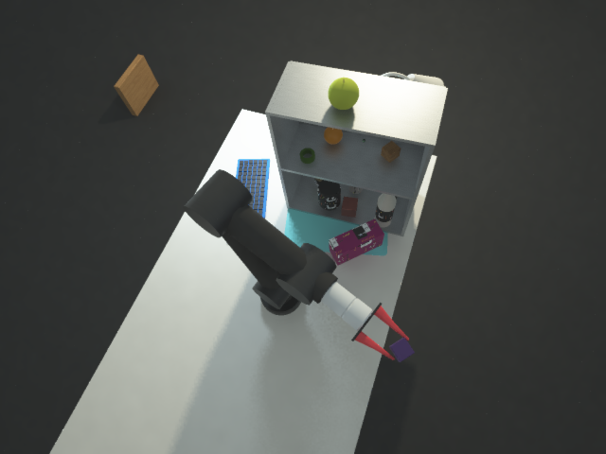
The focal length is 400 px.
sensor-to-box at [356, 241] distance: 1.33 m
true distance the point at [329, 207] to the box at [356, 241]: 0.19 m
the jar at [329, 195] range from camera: 1.39 m
depth to the bottle at [384, 209]: 1.32 m
